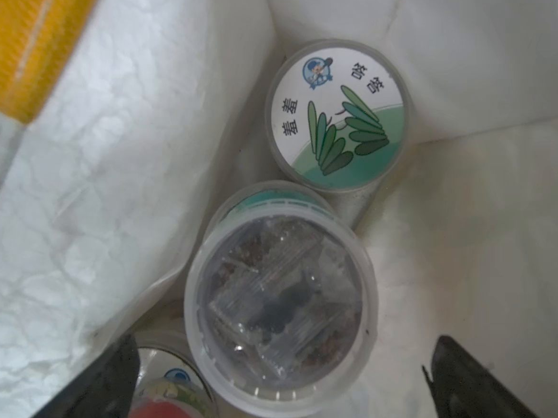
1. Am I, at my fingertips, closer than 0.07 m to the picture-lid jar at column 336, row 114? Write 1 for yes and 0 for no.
0
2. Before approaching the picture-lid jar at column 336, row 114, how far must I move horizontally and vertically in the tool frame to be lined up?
0.026 m to the right, 0.038 m up
